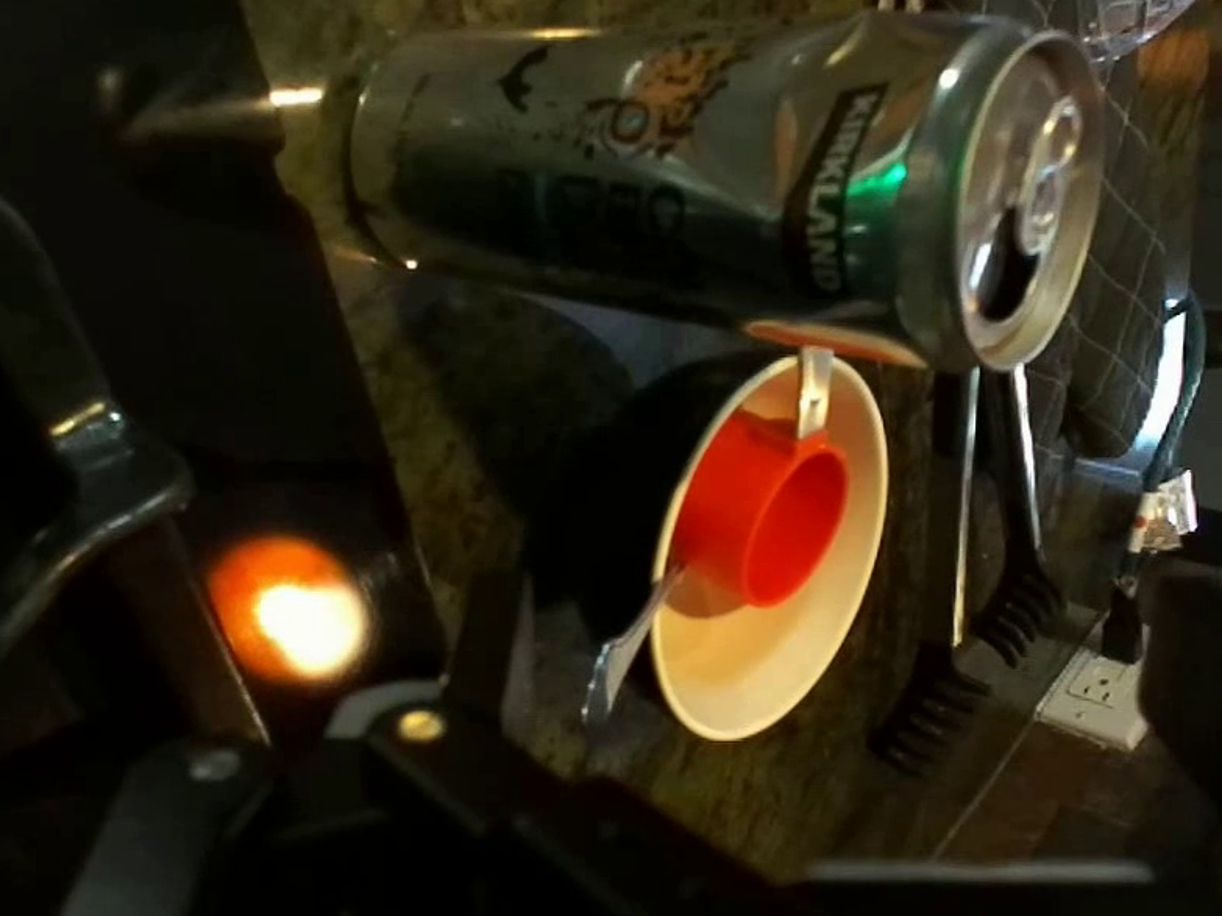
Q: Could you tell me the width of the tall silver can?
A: The tall silver can has a width of 5.4 cm.
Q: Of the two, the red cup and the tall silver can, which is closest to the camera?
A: Looking at the red cup and the tall silver can, the camera sits closer to the tall silver can.
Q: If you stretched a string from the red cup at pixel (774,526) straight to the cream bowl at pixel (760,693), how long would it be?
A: Between the red cup and the cream bowl, the distance is 5.0 cm.
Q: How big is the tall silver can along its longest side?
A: Lengthwise, the tall silver can comes in at around 15.9 cm.
